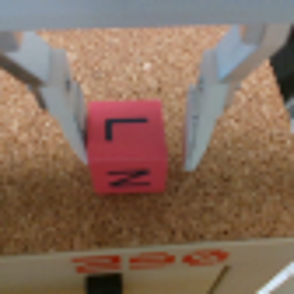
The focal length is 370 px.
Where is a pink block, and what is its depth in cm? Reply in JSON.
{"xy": [127, 148], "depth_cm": 17.7}
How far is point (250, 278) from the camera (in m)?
0.245
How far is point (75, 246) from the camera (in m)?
0.173
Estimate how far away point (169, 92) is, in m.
0.225
